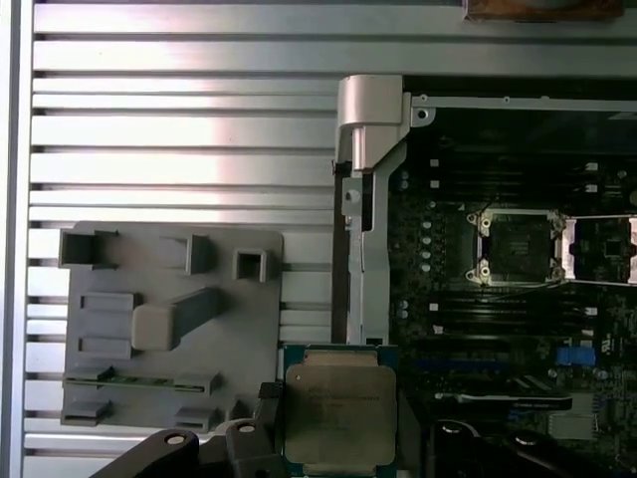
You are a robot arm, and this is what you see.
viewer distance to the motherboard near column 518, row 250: 14.9 inches
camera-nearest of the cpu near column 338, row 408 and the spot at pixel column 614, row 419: The cpu near column 338, row 408
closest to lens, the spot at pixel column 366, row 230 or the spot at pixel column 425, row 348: The spot at pixel column 366, row 230
